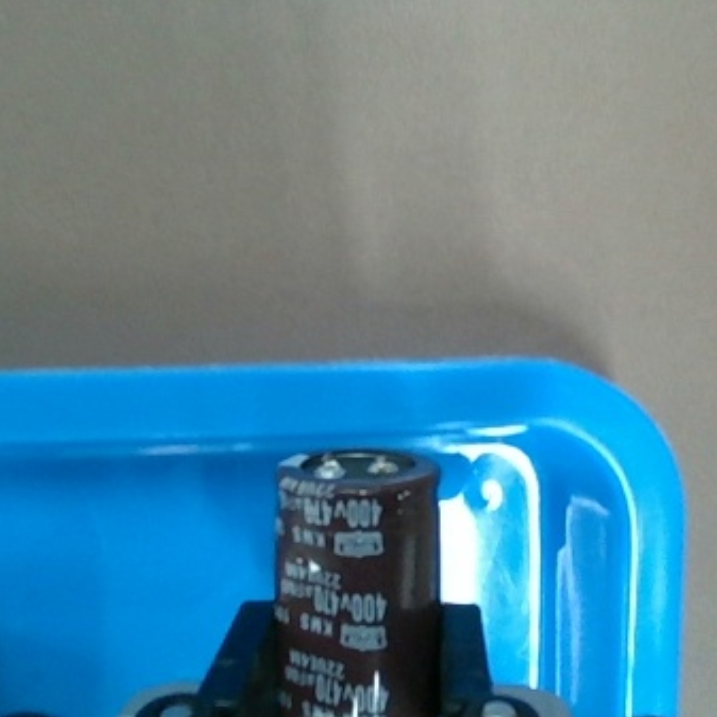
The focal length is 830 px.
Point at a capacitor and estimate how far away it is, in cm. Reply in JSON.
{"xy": [356, 530], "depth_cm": 13.4}
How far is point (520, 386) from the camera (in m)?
0.169
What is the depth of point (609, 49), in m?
0.193
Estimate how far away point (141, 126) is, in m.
0.186
